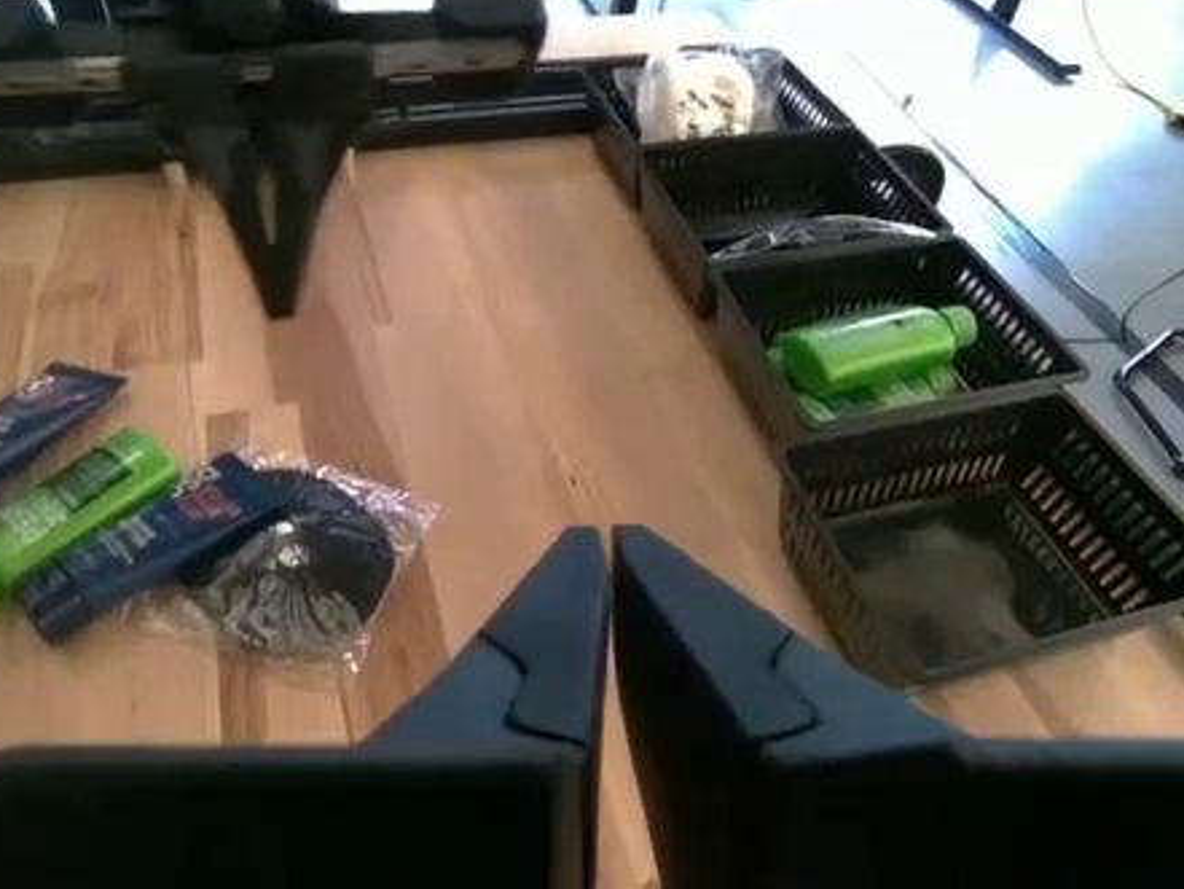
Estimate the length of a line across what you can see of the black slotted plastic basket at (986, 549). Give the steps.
Real span ≈ 15.3 cm
Edge pixels: (803, 580), (1150, 486)
Span in the image = sqrt((1150 - 803)^2 + (580 - 486)^2) = 360 px
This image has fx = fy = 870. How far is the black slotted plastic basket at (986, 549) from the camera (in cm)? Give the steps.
Depth = focal length * real span / span in the image = 870 * 15.3 / 360 = 37.0 cm
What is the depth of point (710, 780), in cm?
6.7
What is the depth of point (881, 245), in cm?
46.3
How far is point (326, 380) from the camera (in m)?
0.441
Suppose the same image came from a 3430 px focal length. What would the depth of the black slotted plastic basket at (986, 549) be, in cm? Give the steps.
Depth = focal length * real span / span in the image = 3430 * 15.3 / 360 = 145.8 cm
